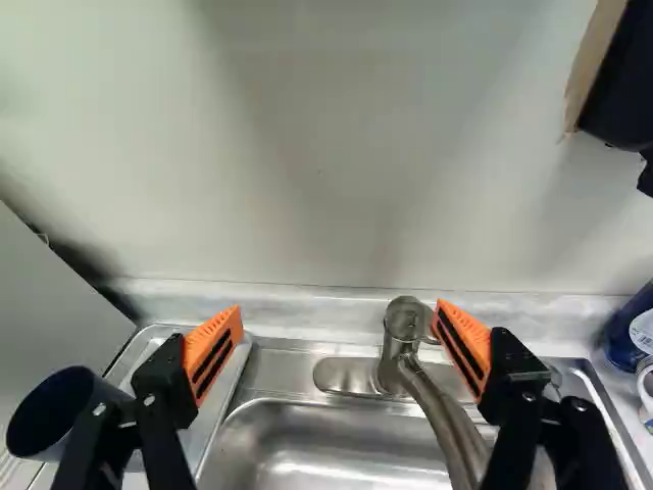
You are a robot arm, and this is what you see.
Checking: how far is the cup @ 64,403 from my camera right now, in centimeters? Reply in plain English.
Measured from the camera, the cup @ 64,403 is 26.7 centimeters away.
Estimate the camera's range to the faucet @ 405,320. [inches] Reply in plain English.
From the viewpoint of this photo, the faucet @ 405,320 is 10.3 inches away.
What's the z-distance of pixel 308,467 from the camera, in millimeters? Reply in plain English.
The range from the camera to pixel 308,467 is 469 millimeters.
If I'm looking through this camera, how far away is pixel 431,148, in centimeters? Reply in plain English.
The distance from the camera to pixel 431,148 is 25.0 centimeters.
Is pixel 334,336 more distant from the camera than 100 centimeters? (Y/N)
N
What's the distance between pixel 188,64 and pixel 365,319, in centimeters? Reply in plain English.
Measured point to point, pixel 188,64 and pixel 365,319 are 40.0 centimeters apart.
